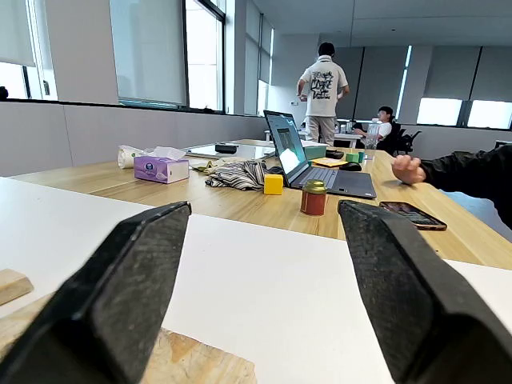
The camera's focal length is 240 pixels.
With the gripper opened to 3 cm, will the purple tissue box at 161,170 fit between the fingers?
No
